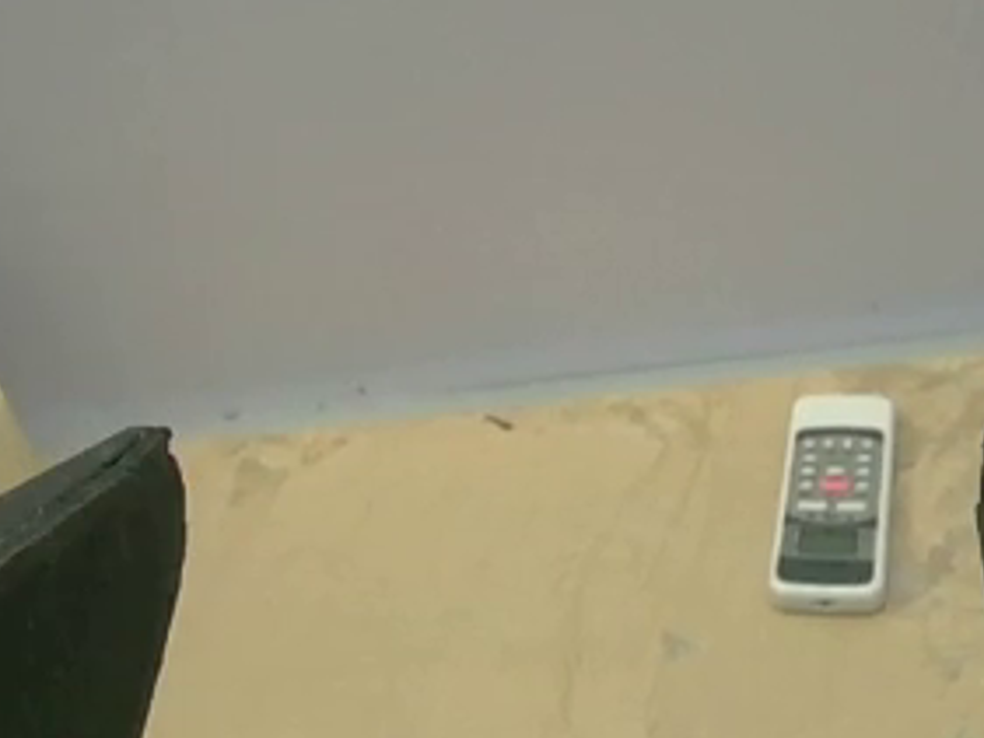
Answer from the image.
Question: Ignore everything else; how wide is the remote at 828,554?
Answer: 5.0 cm.

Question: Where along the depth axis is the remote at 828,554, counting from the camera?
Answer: 64.4 cm.

